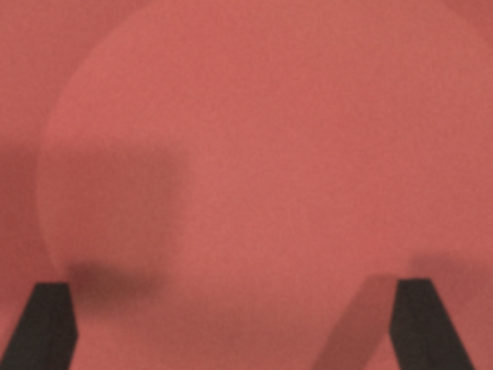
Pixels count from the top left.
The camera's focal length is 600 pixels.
Q: Along the approach direction, how far is the plate @ x=248, y=138 past the fingertips, in millimetres? Roughly is fine.
A: 10 mm.
Q: L/R offset to the plate @ x=248, y=138 from the tips, in millimetres? Roughly is fine.
A: 3 mm right.
Q: How far to go forward till I'm level with the spot at pixel x=24, y=136, in millimetres? Roughly is fine.
A: 7 mm.
Q: Say the move that gets the fingers lined up with the spot at pixel x=24, y=136.
1) 38 mm left; 35 mm down 2) 38 mm right; 35 mm down 3) 38 mm left; 35 mm up 4) 38 mm right; 35 mm up
A: 3
